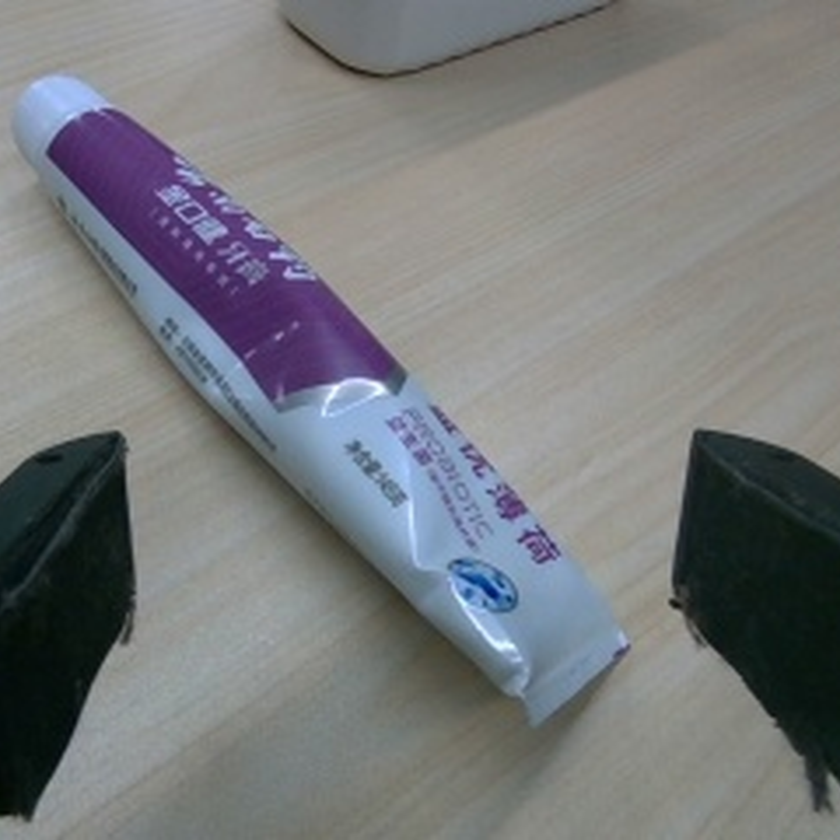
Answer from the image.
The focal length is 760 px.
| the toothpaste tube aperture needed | 3 centimetres |
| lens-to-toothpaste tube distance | 15 centimetres |
